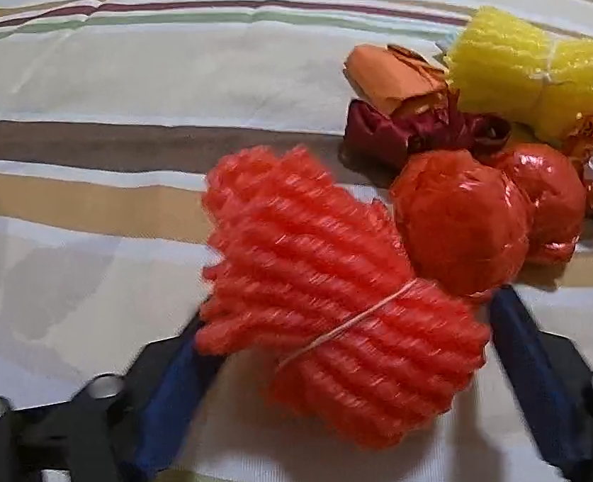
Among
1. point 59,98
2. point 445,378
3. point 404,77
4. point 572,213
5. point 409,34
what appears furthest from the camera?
point 409,34

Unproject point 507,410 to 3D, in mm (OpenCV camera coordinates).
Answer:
(63, 55, 116)

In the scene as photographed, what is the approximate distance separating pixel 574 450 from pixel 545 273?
0.312ft

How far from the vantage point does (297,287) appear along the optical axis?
0.094 metres

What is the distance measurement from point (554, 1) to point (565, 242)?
258mm

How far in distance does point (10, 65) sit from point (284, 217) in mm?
254

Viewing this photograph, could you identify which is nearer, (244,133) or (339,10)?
(244,133)

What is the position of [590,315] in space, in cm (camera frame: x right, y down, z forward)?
(10.5, 3.0, 13.0)

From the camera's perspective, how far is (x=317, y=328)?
0.092 metres

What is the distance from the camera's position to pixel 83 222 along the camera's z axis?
0.160 m

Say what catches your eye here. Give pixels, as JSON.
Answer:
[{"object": "yellow foam net", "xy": [532, 73]}]

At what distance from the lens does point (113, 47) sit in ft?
0.749

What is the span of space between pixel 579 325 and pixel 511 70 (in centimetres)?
10.1

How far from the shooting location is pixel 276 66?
211mm

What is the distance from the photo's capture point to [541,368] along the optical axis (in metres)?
0.079

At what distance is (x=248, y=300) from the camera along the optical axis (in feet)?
0.314

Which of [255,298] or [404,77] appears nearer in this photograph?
[255,298]

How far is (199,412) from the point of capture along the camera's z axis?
0.122 m
